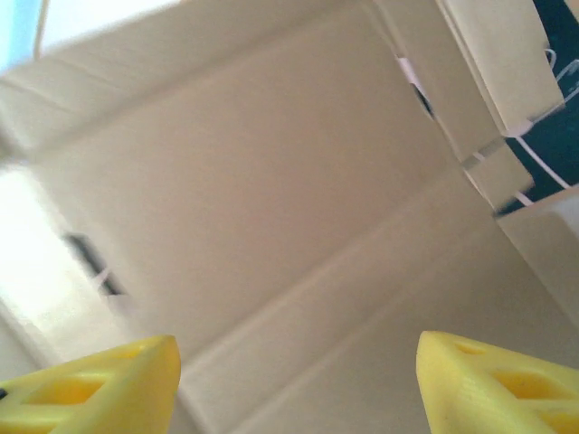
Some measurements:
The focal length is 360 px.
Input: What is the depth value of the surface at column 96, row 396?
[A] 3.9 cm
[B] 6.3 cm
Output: B
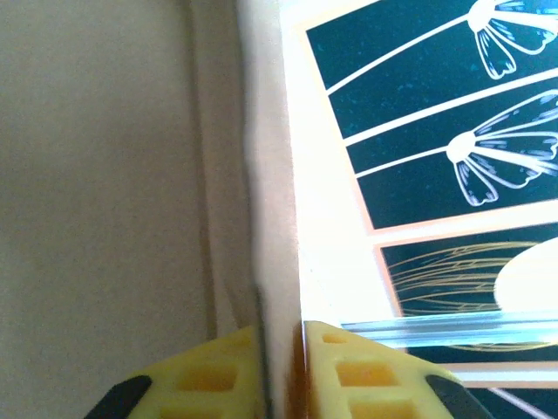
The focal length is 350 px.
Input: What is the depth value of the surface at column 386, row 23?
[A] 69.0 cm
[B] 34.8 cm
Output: B
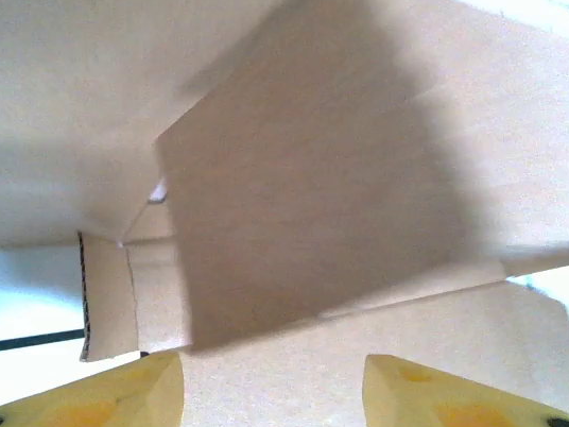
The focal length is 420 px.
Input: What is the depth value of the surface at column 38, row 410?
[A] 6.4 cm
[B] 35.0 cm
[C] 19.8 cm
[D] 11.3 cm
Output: A
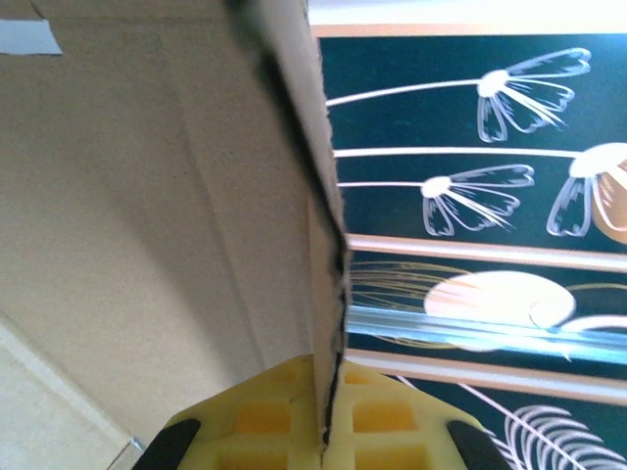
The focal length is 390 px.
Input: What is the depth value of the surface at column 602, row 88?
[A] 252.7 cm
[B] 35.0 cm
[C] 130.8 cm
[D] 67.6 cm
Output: B
